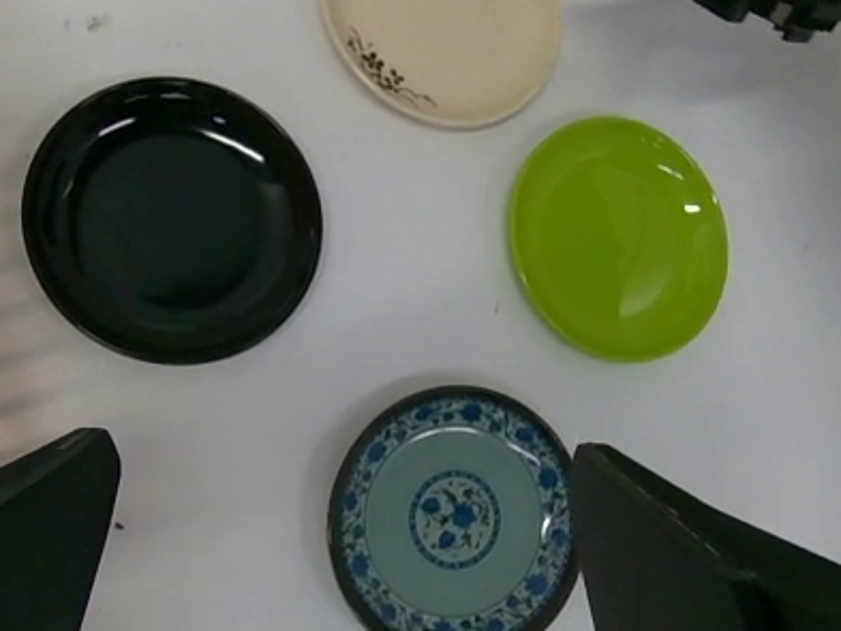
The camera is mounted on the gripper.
To centre the green plate at (x=617, y=221) in the shot, which way should the camera pan, left or right?
right
If a printed copy of the photo were rotated by 180 degrees once, where would the black plate at (x=170, y=210) be, right or left?
right
If I push the black plate at (x=170, y=210) from its left side, will it move toward the centre or away from the centre of the photo?
toward the centre
